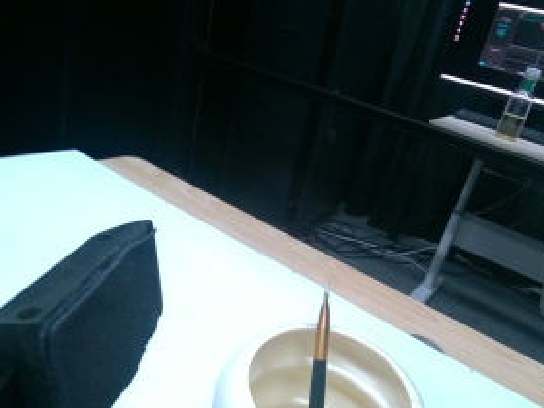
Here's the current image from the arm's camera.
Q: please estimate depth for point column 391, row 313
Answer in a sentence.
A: Measured from the camera, point column 391, row 313 is 0.46 m away.
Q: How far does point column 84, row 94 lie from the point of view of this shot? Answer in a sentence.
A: Point column 84, row 94 lies at roughly 1.40 m from the camera.
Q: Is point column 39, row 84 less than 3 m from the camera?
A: yes
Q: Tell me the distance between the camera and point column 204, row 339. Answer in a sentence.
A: Point column 204, row 339 appears at a camera distance of 0.35 m.
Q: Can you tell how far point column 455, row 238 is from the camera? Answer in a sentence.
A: The distance between the lens and point column 455, row 238 is 1.69 m.
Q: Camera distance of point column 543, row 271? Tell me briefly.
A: The scene depth at point column 543, row 271 is 1.52 m.
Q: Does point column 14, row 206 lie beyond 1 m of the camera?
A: no
